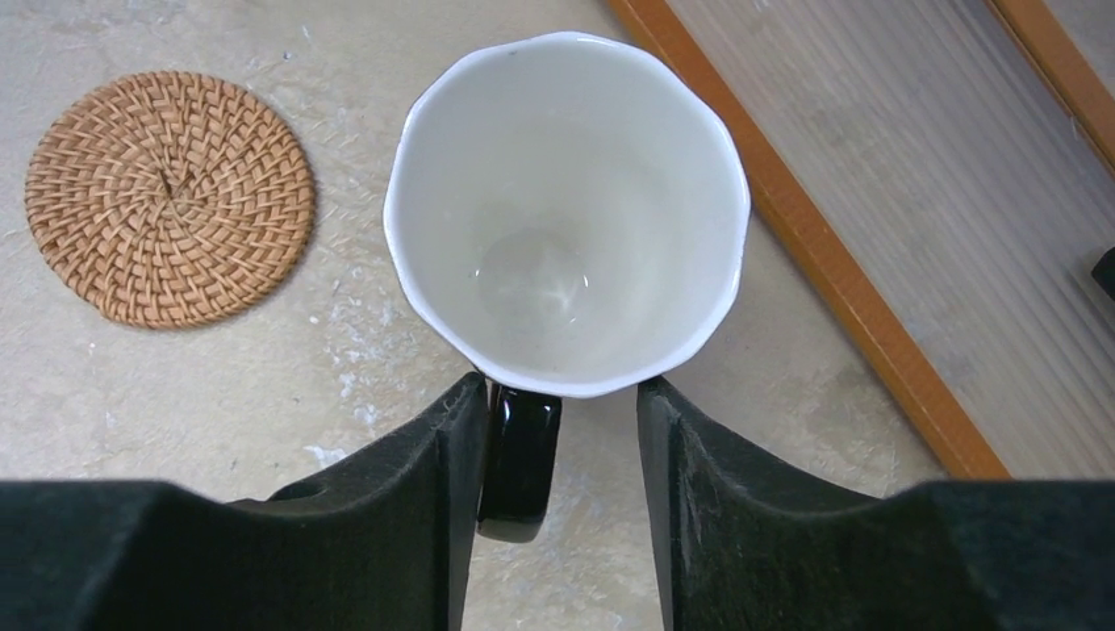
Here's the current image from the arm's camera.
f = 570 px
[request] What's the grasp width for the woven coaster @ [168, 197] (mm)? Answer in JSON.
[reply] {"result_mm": 100}
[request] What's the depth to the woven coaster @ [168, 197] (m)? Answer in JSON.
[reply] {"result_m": 0.212}
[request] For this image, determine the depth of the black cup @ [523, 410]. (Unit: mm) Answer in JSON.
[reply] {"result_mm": 146}
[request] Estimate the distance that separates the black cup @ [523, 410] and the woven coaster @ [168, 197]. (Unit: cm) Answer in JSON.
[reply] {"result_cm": 16.9}
